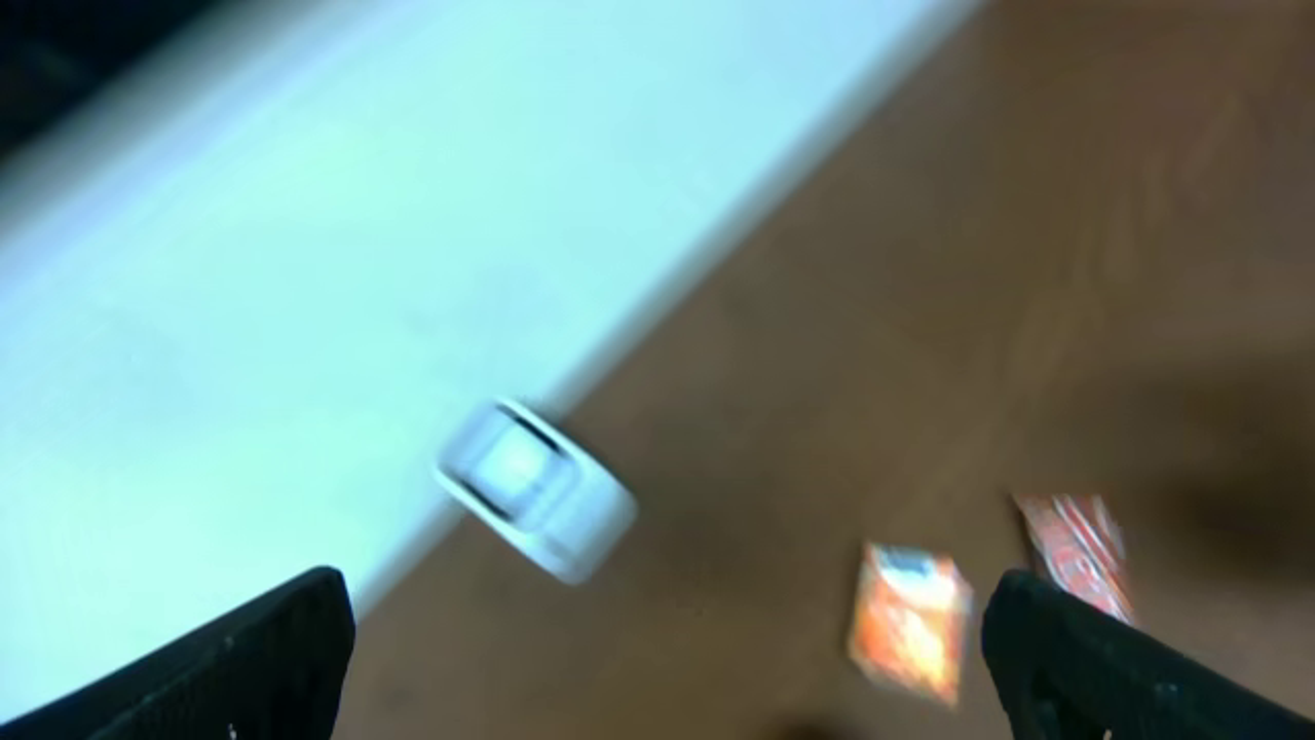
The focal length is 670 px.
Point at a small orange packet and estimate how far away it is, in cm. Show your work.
Pixel: (915, 593)
Edge pixels: (900, 688), (921, 551)
Span in pixels = √((921 - 900)² + (688 - 551)²) = 139 px
Physical span ≈ 8.9 cm
Depth = focal length · physical span / span in pixels = 670 · 8.9 / 139 = 42.9 cm
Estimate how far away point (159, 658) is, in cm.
6.7
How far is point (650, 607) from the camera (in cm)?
50.9
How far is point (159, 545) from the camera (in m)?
0.472
